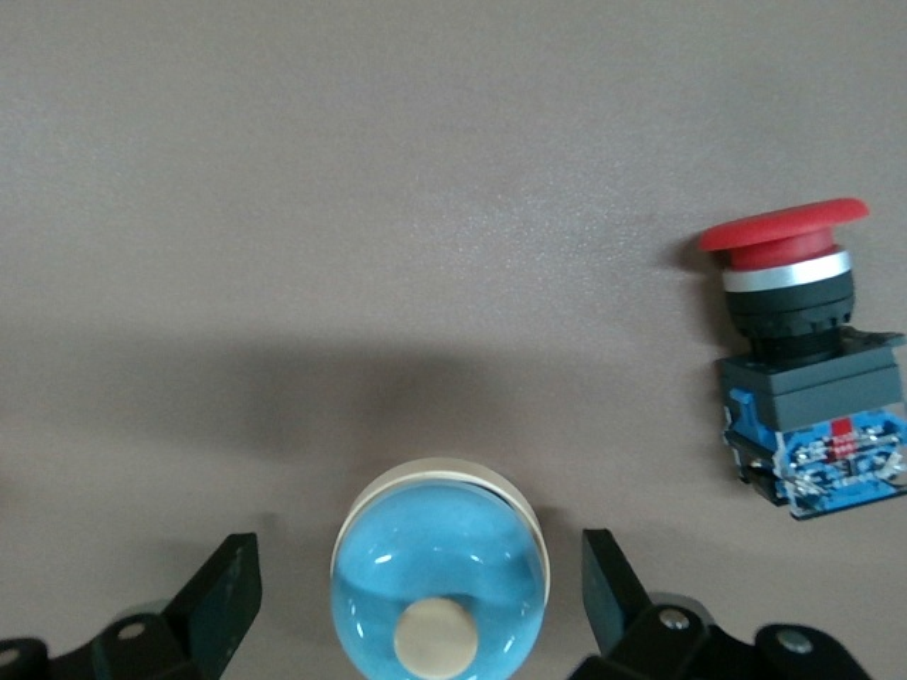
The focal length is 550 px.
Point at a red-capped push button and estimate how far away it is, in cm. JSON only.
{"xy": [791, 234], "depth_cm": 12.7}
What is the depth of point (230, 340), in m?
0.161
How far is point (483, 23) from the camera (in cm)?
15.3
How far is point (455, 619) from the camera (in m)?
0.126
